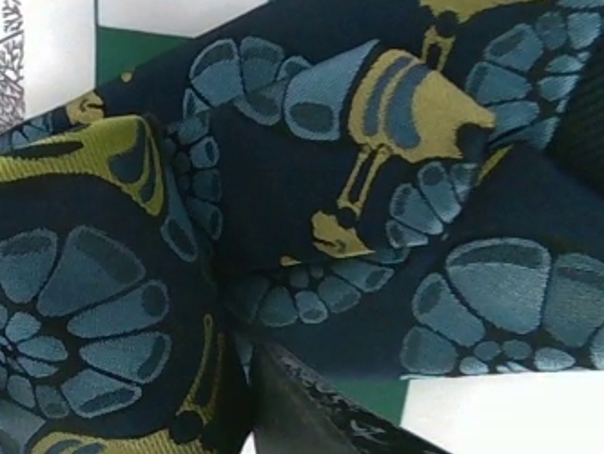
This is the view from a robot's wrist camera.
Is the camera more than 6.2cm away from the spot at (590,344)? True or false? true
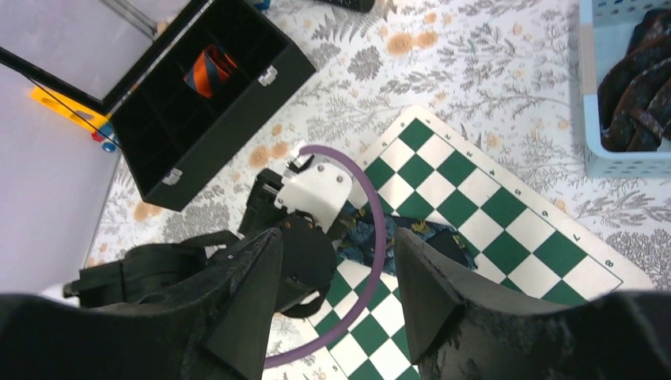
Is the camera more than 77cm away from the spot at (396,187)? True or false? false
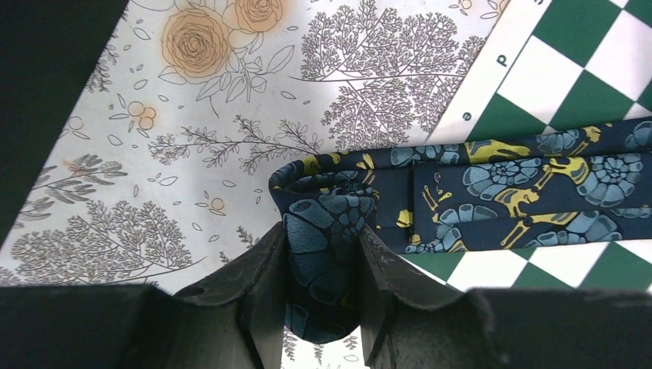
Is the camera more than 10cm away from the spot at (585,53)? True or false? true
